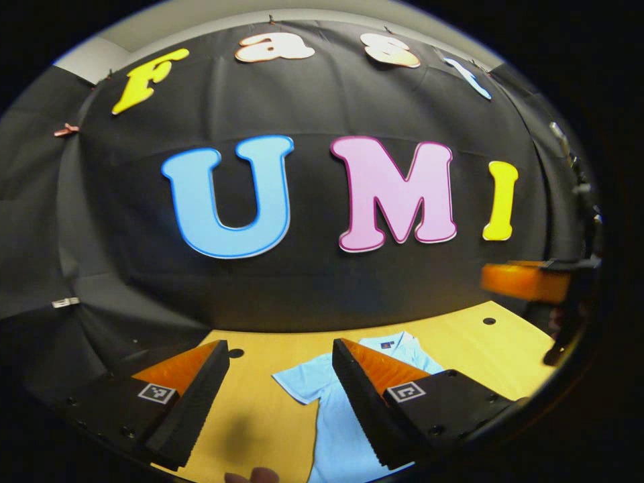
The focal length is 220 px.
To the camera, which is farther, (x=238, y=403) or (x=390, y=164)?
(x=390, y=164)

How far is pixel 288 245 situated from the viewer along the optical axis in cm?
52.5

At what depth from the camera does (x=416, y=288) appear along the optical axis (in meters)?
0.598

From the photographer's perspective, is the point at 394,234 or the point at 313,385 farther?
the point at 394,234

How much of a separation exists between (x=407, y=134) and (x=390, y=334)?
644mm

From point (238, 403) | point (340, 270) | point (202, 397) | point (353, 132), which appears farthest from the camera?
point (340, 270)

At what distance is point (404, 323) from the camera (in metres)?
0.644

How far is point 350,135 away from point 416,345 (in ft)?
2.139

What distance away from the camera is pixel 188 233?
482 millimetres

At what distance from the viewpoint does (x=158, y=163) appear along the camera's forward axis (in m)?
0.421

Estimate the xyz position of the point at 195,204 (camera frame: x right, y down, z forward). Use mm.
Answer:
(-312, -111, 463)

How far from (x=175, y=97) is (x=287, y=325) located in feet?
2.843

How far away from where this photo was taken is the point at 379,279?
577mm

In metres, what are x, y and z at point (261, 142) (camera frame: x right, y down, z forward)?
(-0.130, -0.267, 0.443)

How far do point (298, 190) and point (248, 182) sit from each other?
121 mm

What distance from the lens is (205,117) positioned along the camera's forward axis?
410 millimetres

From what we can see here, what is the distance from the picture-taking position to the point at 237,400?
0.306 metres

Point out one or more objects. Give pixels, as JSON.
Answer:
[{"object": "shirt", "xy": [341, 436]}]
